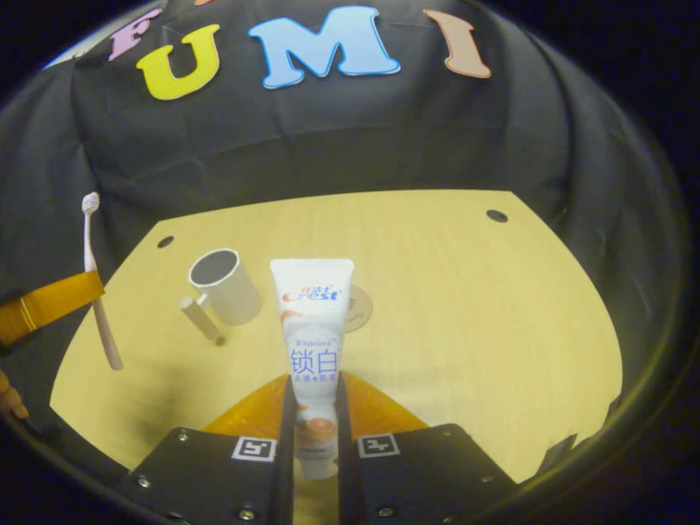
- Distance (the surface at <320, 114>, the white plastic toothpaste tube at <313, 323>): 621 millimeters.
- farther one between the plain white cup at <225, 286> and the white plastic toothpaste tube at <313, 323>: The plain white cup.
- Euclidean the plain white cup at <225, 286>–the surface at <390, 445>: 255 millimeters.
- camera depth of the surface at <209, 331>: 249 millimeters.
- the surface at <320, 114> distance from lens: 519 millimeters.
